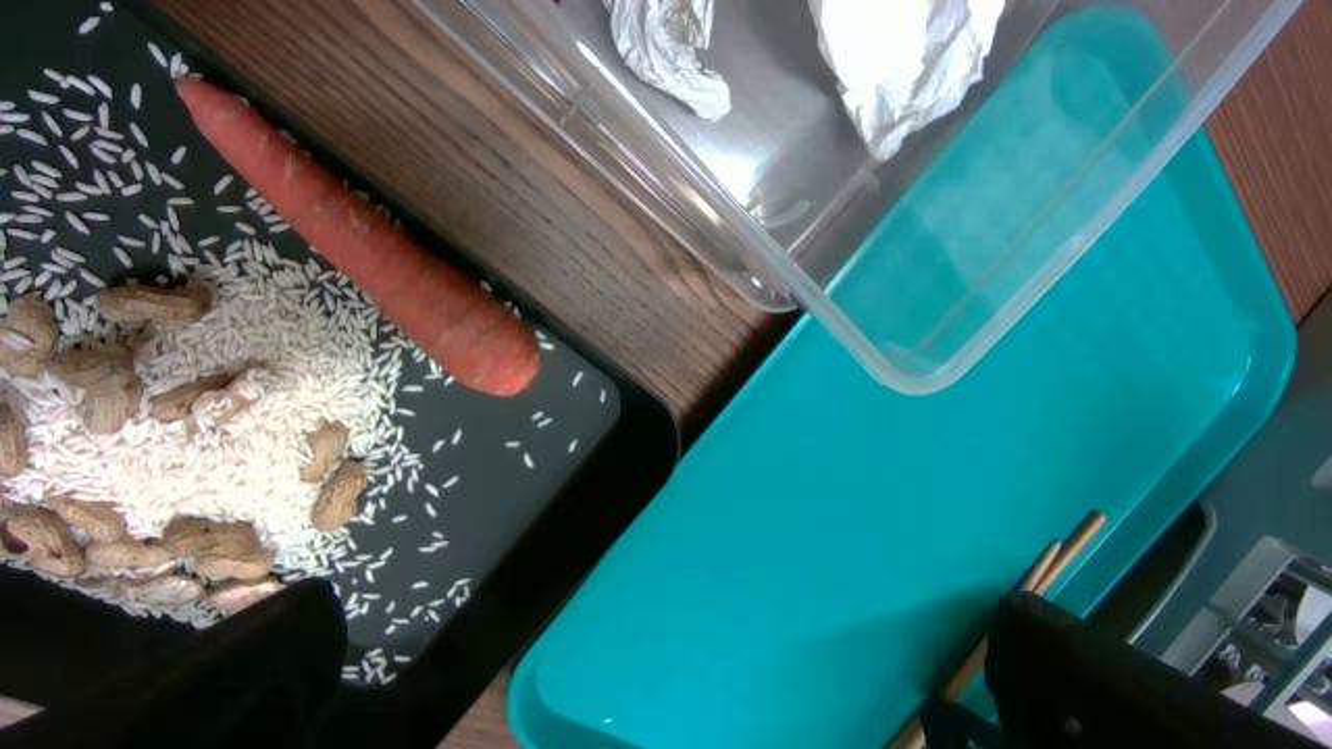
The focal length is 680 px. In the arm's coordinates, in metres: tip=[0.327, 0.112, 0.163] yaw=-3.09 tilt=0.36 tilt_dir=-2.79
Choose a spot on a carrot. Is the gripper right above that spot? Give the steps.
Carrot: pixel (431, 300)
Spot straight below the gripper: (518, 337)
Gap right in the image ≈ -0.025 m
Gap up in the image ≈ 0.013 m
Image right, in the arm's axes = (cos(yaw), sin(yaw)) = (cos(-3.09), sin(-3.09)) = (-0.999, -0.052)
Image up, in the arm's axes = (-sin(yaw), cos(yaw)) = (0.052, -0.999)
Move = gap right · image right + gap up · image up = -0.025 · (-0.999, -0.052) + 0.013 · (0.052, -0.999) = (0.026, -0.012) m
Goal = tip + move = (0.327, 0.112) + (0.026, -0.012) = (0.353, 0.100) m
Length of the move = √(0.026² + (-0.012)²) = 0.029 m
Lined up (within 0.02 m)? 0.029 ≥ 0.02, so no
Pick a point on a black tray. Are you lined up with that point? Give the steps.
Black tray: pixel (80, 637)
Spot straight below the gripper: (518, 337)
Gap right in the image ≈ -0.150 m
Gap up in the image ≈ -0.098 m
Image right, in the arm's axes = (cos(yaw), sin(yaw)) = (cos(-3.09), sin(-3.09)) = (-0.999, -0.052)
Image up, in the arm's axes = (-sin(yaw), cos(yaw)) = (0.052, -0.999)
Move = gap right · image right + gap up · image up = -0.150 · (-0.999, -0.052) + (-0.098) · (0.052, -0.999) = (0.145, 0.106) m
Goal = tip + move = (0.327, 0.112) + (0.145, 0.106) = (0.472, 0.218) m
Length of the move = √(0.145² + 0.106²) = 0.180 m
Lined up (within 0.02 m)? 0.180 ≥ 0.02, so no
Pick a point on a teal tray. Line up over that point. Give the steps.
Teal tray: pixel (764, 625)
Spot straight below the gripper: (518, 337)
Gap right in the image ≈ 0.114 m
Gap up in the image ≈ -0.170 m
Image right, in the arm's axes = (cos(yaw), sin(yaw)) = (cos(-3.09), sin(-3.09)) = (-0.999, -0.052)
Image up, in the arm's axes = (-sin(yaw), cos(yaw)) = (0.052, -0.999)
Move = gap right · image right + gap up · image up = 0.114 · (-0.999, -0.052) + (-0.170) · (0.052, -0.999) = (-0.123, 0.164) m
Goal = tip + move = (0.327, 0.112) + (-0.123, 0.164) = (0.204, 0.276) m
Length of the move = √((-0.123)² + 0.164²) = 0.205 m
Lined up before the move (within 0.02 m)? 0.205 ≥ 0.02, so no
